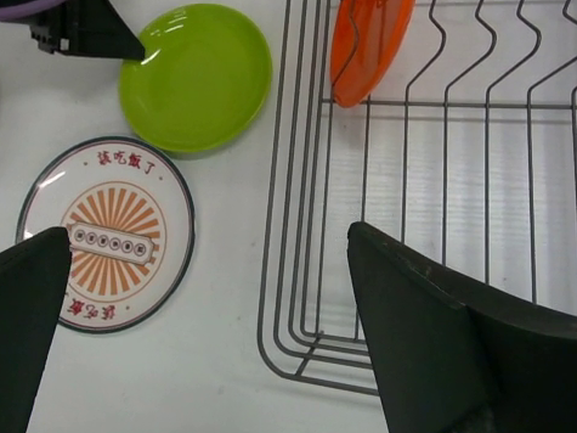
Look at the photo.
1. Should a planner that only sees the left half of the picture be able to grasp the lime plate at (x=199, y=89)?
[a] no
[b] yes
b
2. Panning which way, right or left, would be sensible if you want the dish rack at (x=469, y=157) centred in the shot?
[a] right
[b] left
a
3. If the lime plate at (x=199, y=89) swapped spots with whatever lies at the centre of the frame, would the centre item head left or right?
[a] left
[b] right
a
